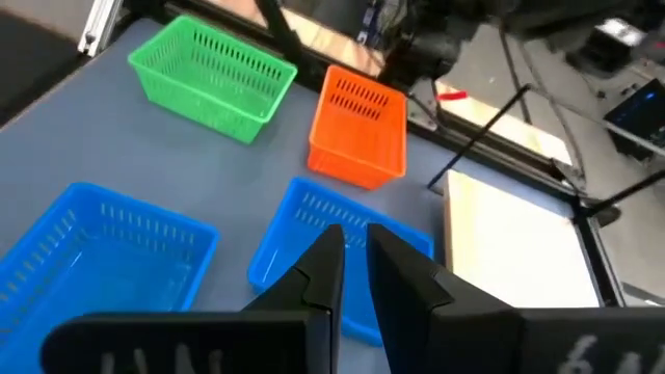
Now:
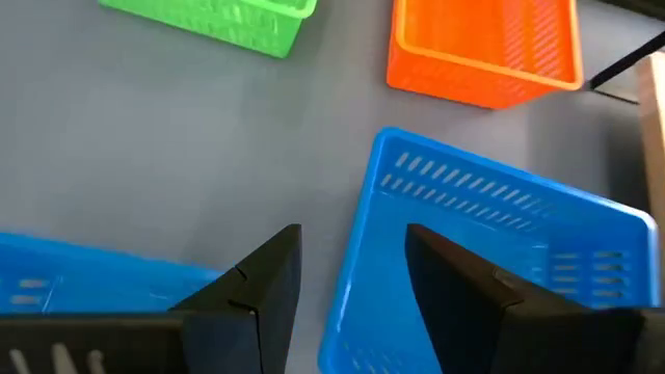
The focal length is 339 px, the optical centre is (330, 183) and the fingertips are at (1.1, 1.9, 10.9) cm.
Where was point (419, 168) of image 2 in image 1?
[315, 204]
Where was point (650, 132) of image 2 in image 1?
[446, 209]
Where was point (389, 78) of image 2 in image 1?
[309, 163]
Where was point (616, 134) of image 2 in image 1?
[437, 213]
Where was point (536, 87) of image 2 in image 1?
[384, 174]
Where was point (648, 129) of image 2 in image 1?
[445, 208]
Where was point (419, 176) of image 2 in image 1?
[315, 209]
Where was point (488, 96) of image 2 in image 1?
[363, 179]
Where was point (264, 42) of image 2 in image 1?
[239, 133]
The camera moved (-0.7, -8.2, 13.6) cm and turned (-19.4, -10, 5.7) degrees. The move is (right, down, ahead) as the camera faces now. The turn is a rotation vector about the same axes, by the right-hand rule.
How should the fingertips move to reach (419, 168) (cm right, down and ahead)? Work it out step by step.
Match in image 1: (315, 204)
Lens distortion: small
Without the rotation = (315, 204) rotated by (19.4, 10, -5.7) degrees = (372, 85)
Shift in y = 85 - 168 = -83 px
Pixels from centre = 85 - 183 = -98 px
Depth = (focal length * move down - pixels from centre * move ahead) / shift = (339 * (-8.2) - (-98) * 13.6) / (-83) = (-2779.8 - (-1332.8)) / (-83) = -1447 / (-83) = 17.4 cm
Right of the camera = (x - centre x) * depth / focal length = (419 - 330) * 17.4 / 339 = 4.6 cm
Down from the camera = (y - centre y) * depth / focal length = (168 - 183) * 17.4 / 339 = -0.8 cm
From the fingertips = (right, down, depth) - fingertips = (4.6, -0.8, 17.4) - (1.1, 1.9, 10.9) = (3.5, -2.7, 6.5) cm
Between the fingers? no
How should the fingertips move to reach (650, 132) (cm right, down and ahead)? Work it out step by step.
Match in image 1: (446, 209)
Lens distortion: small
Without the rotation = (446, 209) rotated by (19.4, 10, -5.7) degrees = (520, 73)
Shift in x = 520 - 650 = -130 px
Pixels from centre = 520 - 330 = 190 px
Depth = (focal length * move right - pixels from centre * move ahead) / shift = (339 * (-0.7) - 190 * 13.6) / (-130) = (-237.3 - 2584) / (-130) = -2821.3 / (-130) = 21.7 cm
Right of the camera: about 20.8 cm
Down from the camera: about -3.3 cm
From the fingertips = (right, down, depth) - fingertips = (20.8, -3.3, 21.7) - (1.1, 1.9, 10.9) = (19.7, -5.2, 10.8) cm
Between the fingers? no
